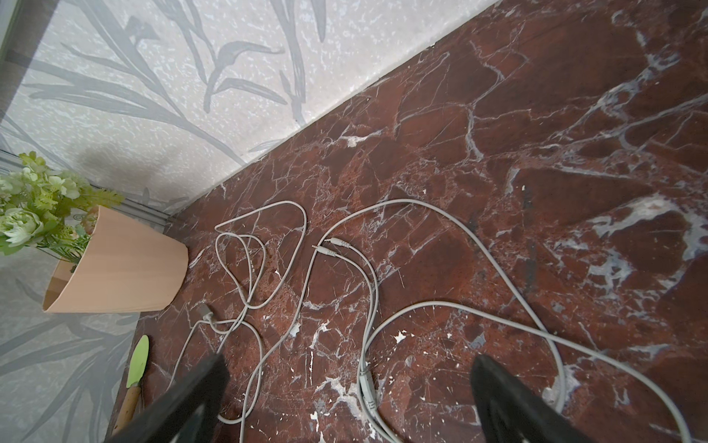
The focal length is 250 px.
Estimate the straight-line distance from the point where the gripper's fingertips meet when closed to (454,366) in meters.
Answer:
0.194

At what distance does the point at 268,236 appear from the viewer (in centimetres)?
46.3

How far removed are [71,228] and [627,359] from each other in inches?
30.63

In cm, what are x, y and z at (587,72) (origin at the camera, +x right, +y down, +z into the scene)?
(25.5, -14.8, 26.1)

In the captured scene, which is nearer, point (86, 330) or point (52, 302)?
point (52, 302)

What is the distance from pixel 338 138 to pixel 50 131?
0.625m

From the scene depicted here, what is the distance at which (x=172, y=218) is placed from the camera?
29.61 inches

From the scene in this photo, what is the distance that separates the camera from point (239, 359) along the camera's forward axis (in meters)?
0.395

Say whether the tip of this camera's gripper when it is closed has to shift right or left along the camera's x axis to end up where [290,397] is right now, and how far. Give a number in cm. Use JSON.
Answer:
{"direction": "left", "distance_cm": 6.9}

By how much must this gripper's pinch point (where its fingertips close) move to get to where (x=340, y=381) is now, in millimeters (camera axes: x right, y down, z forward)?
(-4, 124, 199)

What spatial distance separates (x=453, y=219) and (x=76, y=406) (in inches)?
34.71

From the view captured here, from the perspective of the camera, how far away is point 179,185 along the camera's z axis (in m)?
0.705

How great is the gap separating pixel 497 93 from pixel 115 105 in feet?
2.224

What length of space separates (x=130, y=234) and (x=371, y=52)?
56.8cm

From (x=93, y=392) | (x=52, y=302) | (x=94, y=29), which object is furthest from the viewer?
(x=93, y=392)

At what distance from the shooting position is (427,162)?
0.331 metres

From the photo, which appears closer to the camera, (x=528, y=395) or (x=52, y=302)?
(x=528, y=395)

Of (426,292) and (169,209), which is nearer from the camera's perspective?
(426,292)

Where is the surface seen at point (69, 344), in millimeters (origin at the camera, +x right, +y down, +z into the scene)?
(-648, 266, 585)

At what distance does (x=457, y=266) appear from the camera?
0.266 meters

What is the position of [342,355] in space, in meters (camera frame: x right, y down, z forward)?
(-0.002, 0.150, 0.302)

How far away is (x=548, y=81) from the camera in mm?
280

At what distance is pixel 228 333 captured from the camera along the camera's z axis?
1.281ft

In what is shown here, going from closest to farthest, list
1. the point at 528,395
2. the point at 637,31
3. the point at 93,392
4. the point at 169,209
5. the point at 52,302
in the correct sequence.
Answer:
the point at 528,395
the point at 637,31
the point at 52,302
the point at 93,392
the point at 169,209

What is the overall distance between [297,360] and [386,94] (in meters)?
0.407

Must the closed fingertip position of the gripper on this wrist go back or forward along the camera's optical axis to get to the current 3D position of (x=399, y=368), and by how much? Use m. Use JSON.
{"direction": "forward", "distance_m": 0.168}

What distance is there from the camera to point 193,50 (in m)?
0.426
